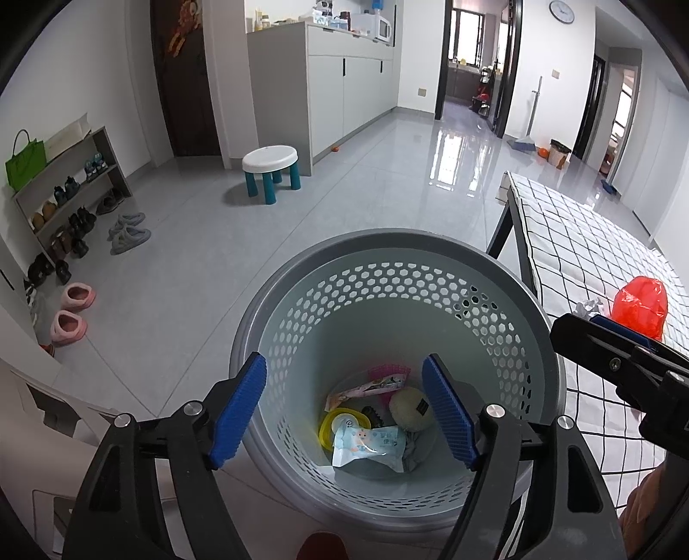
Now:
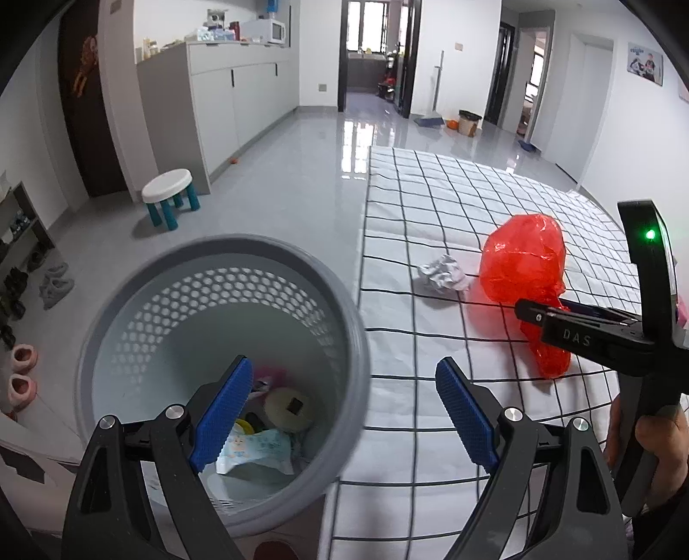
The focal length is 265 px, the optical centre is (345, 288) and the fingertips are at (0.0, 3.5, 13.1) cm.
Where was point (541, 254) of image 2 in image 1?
[656, 311]
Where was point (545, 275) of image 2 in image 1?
[656, 328]
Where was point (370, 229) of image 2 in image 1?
[537, 259]
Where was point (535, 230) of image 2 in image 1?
[654, 291]
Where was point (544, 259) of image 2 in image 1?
[658, 315]
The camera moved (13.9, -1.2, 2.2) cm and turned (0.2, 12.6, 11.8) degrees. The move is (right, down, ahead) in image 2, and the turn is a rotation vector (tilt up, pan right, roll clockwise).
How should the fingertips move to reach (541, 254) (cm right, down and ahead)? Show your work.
Match in image 1: (656, 311)
Lens distortion: too large to triangulate
Depth ≈ 17.9 cm
Right of the camera ≈ 16.7 cm
Down from the camera ≈ -2.9 cm
Offset = (right, down, depth) - fingertips = (16.7, -2.9, 17.9) - (0.0, 3.5, 13.1) = (16.7, -6.4, 4.8) cm
Between the fingers? no
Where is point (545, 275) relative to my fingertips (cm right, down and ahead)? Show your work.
Match in image 1: (656, 328)
Lens distortion: too large to triangulate
Depth ≈ 17.5 cm
Right of the camera ≈ 16.8 cm
Down from the camera ≈ -1.1 cm
Offset = (right, down, depth) - fingertips = (16.8, -1.1, 17.5) - (0.0, 3.5, 13.1) = (16.8, -4.6, 4.4) cm
Between the fingers? no
